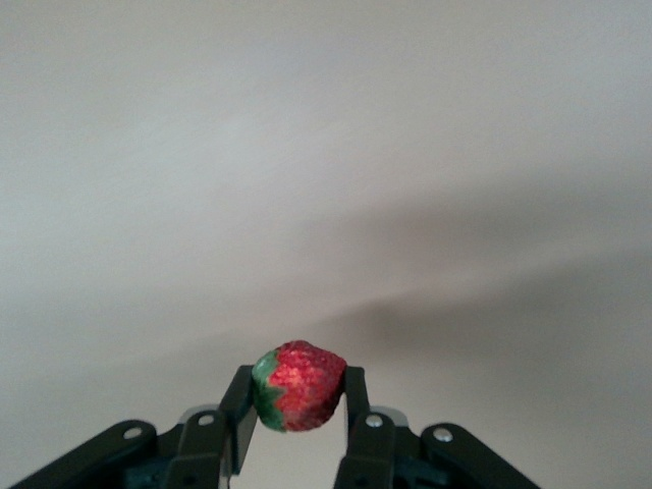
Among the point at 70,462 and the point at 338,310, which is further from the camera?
the point at 338,310

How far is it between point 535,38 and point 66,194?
0.935 ft

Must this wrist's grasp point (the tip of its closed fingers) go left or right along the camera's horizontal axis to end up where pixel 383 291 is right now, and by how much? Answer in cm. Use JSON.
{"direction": "right", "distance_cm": 4.4}

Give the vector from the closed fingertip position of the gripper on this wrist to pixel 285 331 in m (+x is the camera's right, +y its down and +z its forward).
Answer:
(-0.016, -0.007, 0.081)

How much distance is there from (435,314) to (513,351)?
2.07 inches

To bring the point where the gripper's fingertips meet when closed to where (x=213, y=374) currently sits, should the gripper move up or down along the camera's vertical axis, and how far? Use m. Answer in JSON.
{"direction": "down", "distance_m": 0.024}

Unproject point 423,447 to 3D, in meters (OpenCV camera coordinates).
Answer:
(0.026, 0.056, 0.108)

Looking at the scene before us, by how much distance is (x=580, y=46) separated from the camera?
20.3 cm

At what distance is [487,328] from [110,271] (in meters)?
0.236

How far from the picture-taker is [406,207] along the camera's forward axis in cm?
22.5

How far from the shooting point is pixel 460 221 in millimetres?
224

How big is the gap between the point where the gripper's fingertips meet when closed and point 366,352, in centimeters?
8.6

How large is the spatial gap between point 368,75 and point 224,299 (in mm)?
156

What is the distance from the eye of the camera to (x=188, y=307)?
24.8 cm

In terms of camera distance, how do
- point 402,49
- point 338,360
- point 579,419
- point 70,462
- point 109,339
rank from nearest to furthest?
point 70,462, point 338,360, point 402,49, point 579,419, point 109,339

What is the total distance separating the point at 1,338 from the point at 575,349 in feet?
1.214

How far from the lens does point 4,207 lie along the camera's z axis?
0.817 ft

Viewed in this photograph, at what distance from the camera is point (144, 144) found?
0.765 ft

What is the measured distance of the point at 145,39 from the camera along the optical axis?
0.730ft

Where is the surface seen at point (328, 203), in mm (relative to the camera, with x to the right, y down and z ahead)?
(0, -25, 229)

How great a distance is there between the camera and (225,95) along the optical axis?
0.224 metres

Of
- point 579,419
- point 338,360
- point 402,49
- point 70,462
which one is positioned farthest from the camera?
point 579,419

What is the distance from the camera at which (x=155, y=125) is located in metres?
0.231

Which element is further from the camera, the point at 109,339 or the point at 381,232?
the point at 109,339

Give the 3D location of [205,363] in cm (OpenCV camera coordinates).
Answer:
(-8.0, 7.6, 25.4)

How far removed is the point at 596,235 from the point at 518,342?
75mm
